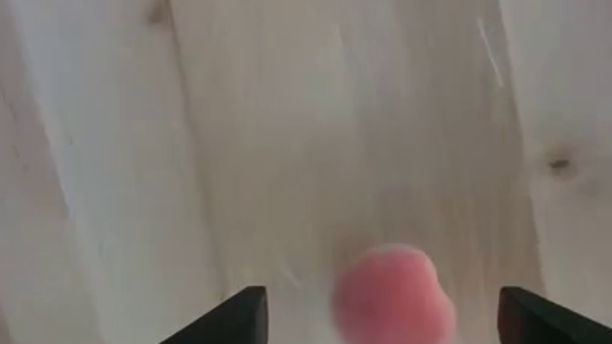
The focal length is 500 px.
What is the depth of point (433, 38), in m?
0.134
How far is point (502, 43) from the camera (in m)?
0.133
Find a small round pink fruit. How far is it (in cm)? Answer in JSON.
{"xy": [393, 305], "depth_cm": 13.3}
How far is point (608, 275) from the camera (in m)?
0.140
